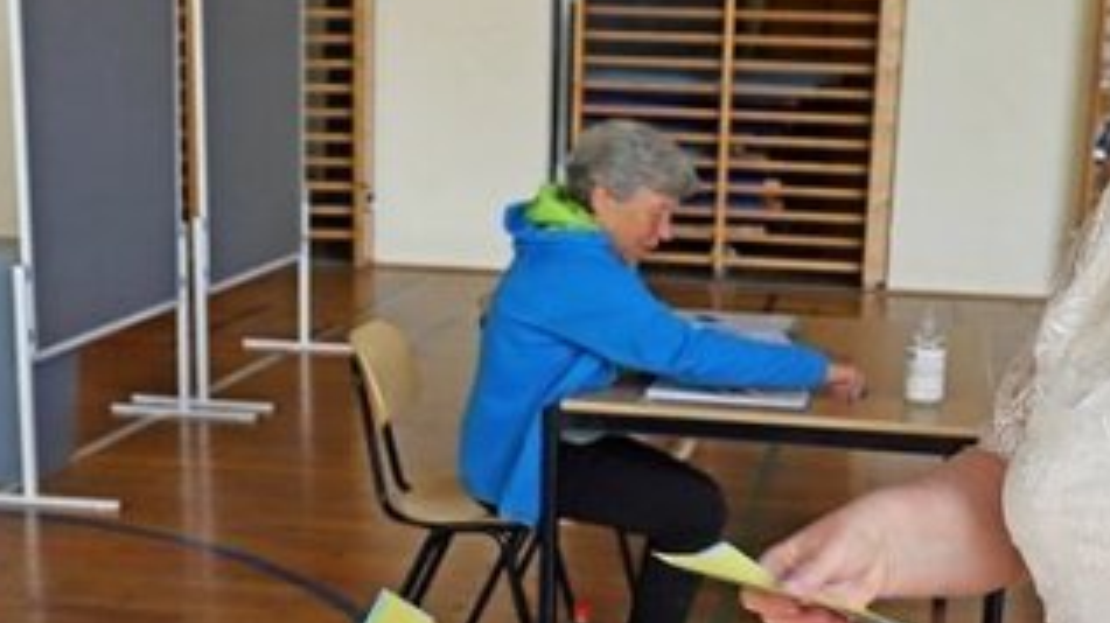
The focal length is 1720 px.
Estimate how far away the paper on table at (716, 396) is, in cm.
340.2
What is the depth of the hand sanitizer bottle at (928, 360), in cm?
353.1
